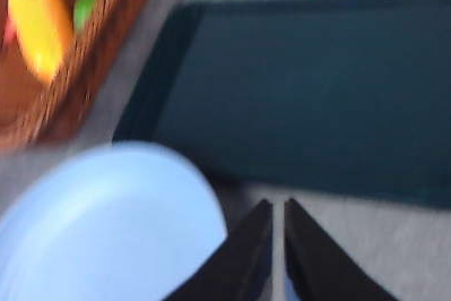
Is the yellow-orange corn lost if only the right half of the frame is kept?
yes
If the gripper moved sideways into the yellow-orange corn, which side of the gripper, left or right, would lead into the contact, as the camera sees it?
left
